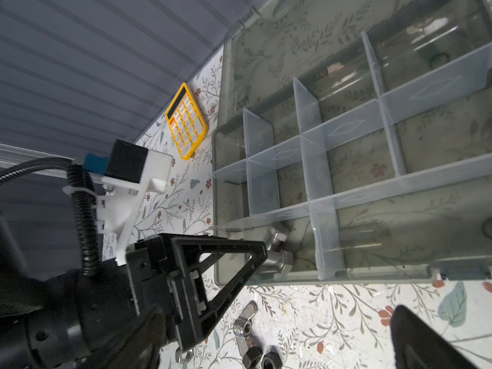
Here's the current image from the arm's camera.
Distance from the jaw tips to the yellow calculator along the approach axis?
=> 15.6 inches
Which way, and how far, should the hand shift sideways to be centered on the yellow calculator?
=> 6.9 inches left
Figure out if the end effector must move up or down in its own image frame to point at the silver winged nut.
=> down
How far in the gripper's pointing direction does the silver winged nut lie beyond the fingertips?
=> 4.8 inches
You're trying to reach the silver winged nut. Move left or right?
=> left
